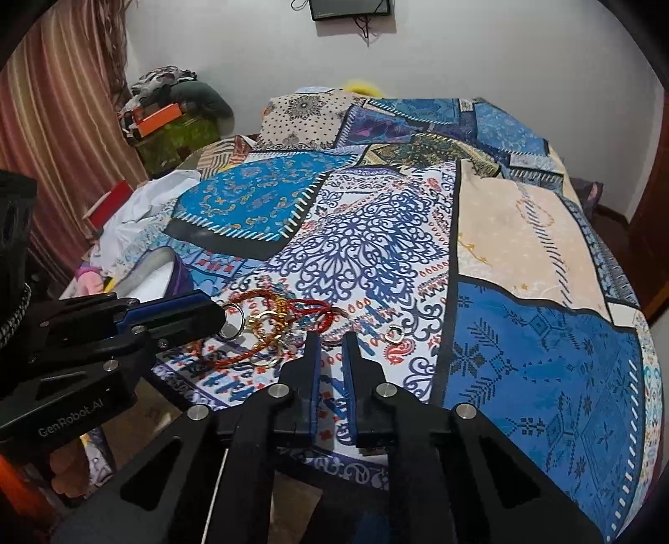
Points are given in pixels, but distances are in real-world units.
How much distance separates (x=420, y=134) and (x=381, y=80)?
1.015m

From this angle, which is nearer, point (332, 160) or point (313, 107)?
point (332, 160)

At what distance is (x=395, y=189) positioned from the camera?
0.215m

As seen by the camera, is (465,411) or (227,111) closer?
(465,411)

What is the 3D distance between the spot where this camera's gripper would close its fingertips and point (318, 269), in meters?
0.057

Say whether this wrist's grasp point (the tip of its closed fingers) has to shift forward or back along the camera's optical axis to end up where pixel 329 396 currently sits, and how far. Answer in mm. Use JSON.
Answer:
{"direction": "back", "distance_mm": 20}

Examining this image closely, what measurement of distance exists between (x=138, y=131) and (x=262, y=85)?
823 millimetres

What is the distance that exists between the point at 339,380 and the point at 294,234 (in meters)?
0.180

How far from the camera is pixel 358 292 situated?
15.3cm

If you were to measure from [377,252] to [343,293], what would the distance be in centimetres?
3.9

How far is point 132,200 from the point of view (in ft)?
2.301

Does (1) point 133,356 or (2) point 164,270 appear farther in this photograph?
(2) point 164,270

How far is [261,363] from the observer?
0.130m

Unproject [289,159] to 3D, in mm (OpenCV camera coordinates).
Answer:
(-61, -197, 401)

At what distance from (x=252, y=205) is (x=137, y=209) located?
24.66 inches

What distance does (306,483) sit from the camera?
0.237 ft

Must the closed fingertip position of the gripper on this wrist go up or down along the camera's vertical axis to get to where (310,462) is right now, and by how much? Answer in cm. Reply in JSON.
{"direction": "down", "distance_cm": 3.4}

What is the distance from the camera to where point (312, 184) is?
0.303 metres

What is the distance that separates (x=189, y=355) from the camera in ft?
0.443

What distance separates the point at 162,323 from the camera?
4.15 inches

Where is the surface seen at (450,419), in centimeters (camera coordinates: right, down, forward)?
(3.7, 4.2, 6.2)

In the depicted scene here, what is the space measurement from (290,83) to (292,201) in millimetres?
1388

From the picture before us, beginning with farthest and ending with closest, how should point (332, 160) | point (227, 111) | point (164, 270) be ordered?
point (227, 111) → point (332, 160) → point (164, 270)

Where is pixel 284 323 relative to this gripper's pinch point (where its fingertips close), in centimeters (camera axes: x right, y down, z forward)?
(-2.5, -1.0, 1.7)

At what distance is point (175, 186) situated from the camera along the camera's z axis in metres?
0.819

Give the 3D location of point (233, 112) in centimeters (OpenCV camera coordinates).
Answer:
(-62.0, -111.1, 140.9)

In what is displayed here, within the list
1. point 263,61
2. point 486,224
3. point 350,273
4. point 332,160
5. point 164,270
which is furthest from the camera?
point 263,61
